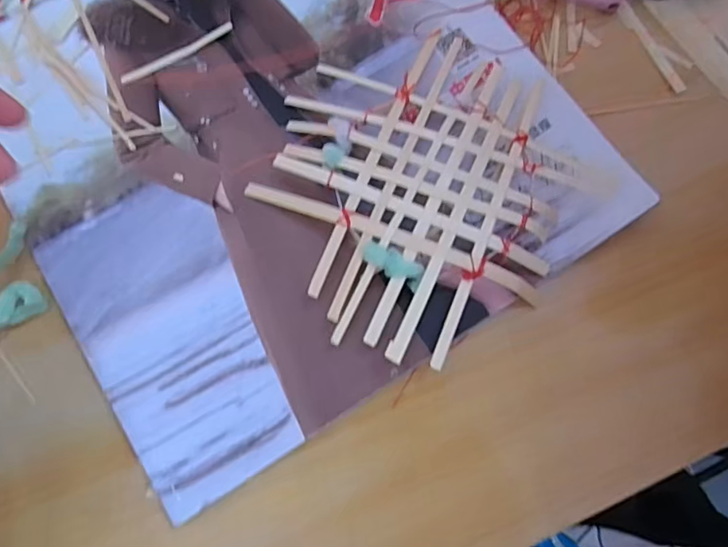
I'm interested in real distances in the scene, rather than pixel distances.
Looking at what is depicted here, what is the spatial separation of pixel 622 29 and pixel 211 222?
10.40 inches

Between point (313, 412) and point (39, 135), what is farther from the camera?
point (39, 135)

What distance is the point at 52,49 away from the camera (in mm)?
304

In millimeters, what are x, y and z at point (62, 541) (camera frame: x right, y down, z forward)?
(-138, 122, 254)

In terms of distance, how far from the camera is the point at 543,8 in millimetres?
314

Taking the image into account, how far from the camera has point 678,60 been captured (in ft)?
1.009

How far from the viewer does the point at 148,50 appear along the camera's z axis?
30.7cm

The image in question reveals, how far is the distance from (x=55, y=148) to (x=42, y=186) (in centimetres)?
2.2

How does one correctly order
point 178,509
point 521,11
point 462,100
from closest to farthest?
point 178,509 < point 462,100 < point 521,11

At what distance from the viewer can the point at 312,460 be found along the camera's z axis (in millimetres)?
260

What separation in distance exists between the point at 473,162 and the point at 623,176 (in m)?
0.081

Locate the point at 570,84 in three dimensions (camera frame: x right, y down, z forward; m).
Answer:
(0.120, -0.110, 0.307)

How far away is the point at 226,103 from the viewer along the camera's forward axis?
0.986 ft

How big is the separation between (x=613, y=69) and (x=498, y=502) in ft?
0.827

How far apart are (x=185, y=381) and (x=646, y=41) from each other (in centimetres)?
32.0

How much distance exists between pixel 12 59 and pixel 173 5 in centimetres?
9.3

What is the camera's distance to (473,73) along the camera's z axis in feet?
0.977

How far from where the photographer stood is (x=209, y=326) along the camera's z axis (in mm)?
272

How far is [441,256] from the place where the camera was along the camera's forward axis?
261 millimetres

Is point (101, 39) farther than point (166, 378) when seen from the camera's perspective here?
Yes

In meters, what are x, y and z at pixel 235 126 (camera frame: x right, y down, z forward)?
(-0.071, -0.081, 0.298)

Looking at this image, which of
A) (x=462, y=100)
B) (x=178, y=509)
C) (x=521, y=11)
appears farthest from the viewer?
(x=521, y=11)

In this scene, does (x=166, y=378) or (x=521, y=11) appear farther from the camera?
(x=521, y=11)
